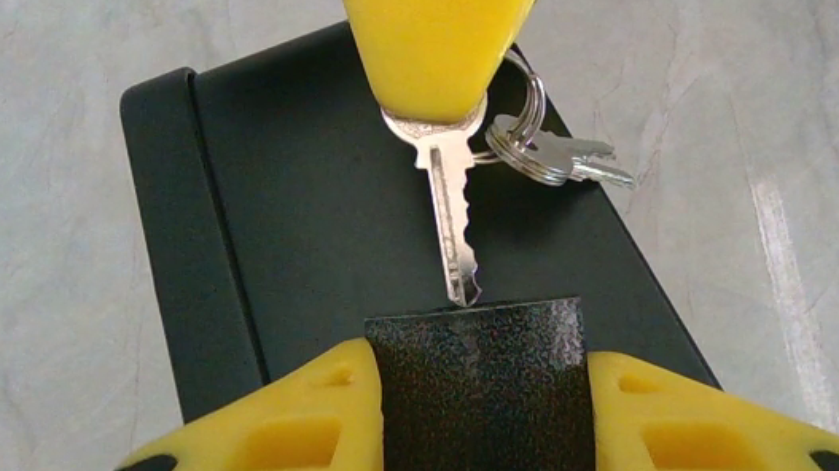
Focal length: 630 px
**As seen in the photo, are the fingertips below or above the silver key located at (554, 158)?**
Below.

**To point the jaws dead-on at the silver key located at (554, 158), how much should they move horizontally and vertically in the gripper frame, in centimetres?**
1.0 cm right and 2.5 cm up.

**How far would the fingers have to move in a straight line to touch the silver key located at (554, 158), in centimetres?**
3.8 cm.

